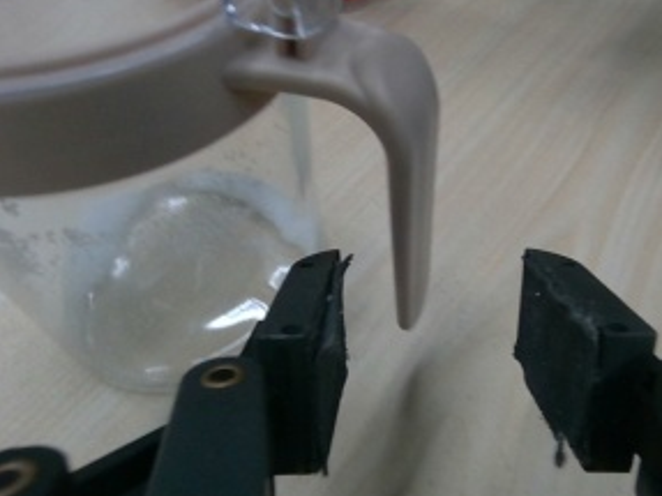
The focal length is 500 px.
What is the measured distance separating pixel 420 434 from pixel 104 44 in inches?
4.19

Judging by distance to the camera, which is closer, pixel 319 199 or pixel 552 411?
pixel 552 411

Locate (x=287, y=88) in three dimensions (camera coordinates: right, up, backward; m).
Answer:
(-0.007, 0.026, -0.082)

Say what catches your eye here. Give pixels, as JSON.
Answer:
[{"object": "jug handle", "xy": [409, 151]}]

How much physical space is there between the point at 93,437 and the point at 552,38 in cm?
25.3

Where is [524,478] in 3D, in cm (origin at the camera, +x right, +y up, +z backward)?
(4.7, -5.7, -11.7)

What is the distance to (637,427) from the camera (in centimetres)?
6.8

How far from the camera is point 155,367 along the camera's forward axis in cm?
13.3

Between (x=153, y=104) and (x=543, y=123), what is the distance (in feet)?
0.56

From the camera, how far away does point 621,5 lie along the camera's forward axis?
0.846ft

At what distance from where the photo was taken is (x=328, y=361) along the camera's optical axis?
80mm

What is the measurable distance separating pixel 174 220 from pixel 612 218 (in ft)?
0.47

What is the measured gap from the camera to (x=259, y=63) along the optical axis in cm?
8.1

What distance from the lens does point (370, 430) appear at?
0.13 meters

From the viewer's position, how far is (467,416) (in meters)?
0.13

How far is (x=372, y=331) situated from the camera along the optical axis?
0.14 meters

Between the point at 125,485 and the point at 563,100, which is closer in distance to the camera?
the point at 125,485

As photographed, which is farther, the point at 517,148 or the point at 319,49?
the point at 517,148
